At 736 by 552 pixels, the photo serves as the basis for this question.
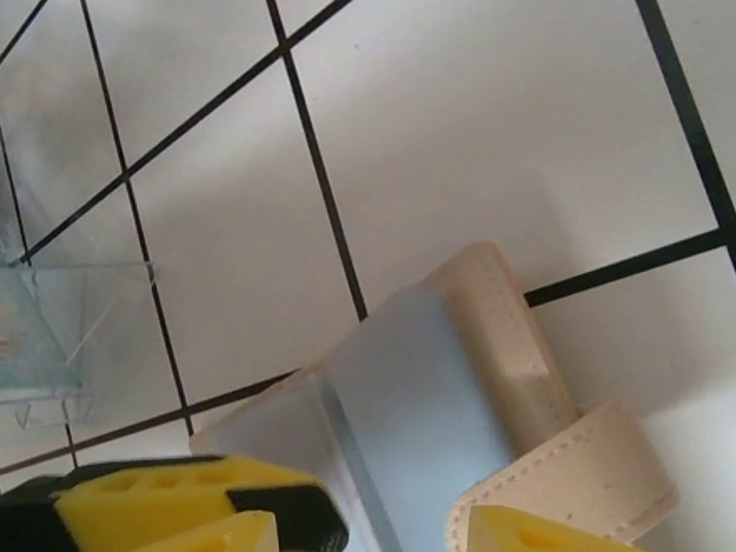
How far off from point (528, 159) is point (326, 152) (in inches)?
2.60

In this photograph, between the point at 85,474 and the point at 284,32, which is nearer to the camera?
the point at 85,474

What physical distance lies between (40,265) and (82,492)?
0.700 ft

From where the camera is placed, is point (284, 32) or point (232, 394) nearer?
point (284, 32)

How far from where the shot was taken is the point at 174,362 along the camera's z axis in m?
0.26

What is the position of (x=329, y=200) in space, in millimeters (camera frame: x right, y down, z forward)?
(-12, -23, 203)

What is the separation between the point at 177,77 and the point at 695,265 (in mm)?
189

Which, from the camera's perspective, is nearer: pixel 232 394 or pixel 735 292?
pixel 735 292

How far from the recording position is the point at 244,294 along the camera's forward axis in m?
0.23

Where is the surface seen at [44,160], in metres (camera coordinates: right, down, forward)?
(-0.155, -0.055, 0.313)

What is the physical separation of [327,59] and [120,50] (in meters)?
0.11

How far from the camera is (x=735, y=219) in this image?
0.443ft

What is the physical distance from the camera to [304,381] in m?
0.21

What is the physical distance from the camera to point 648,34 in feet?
0.47

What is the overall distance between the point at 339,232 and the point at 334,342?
0.112 feet

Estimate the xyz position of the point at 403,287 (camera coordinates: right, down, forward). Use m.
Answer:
(0.010, 0.003, 0.187)

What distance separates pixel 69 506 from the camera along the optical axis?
13.7 centimetres

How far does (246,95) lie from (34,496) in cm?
14.0

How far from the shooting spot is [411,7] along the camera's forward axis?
18.0cm

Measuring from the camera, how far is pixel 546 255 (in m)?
0.16

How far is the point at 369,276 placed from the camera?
19.5 centimetres

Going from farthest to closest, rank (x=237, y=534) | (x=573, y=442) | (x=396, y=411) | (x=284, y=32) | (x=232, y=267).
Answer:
(x=232, y=267) → (x=284, y=32) → (x=396, y=411) → (x=573, y=442) → (x=237, y=534)

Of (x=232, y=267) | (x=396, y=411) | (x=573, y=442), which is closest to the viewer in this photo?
(x=573, y=442)
